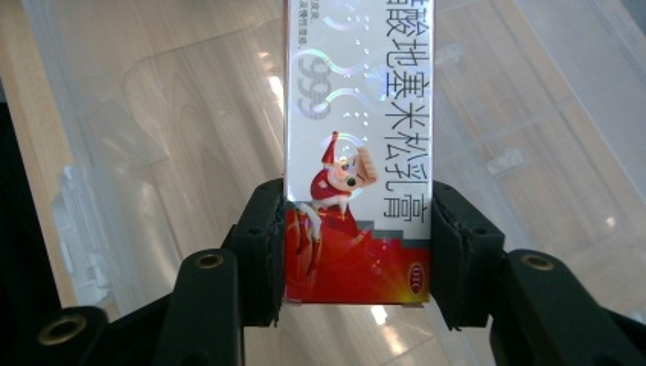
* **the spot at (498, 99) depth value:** 12.5 in
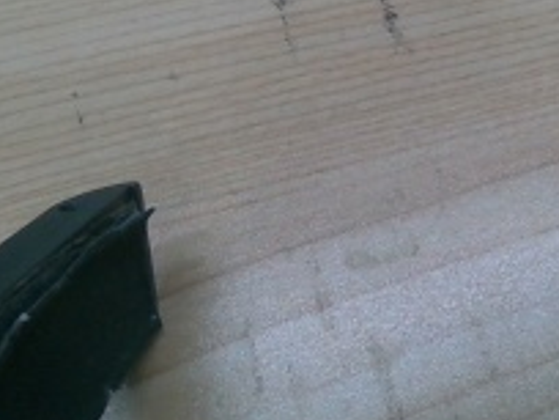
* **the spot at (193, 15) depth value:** 5.0 in
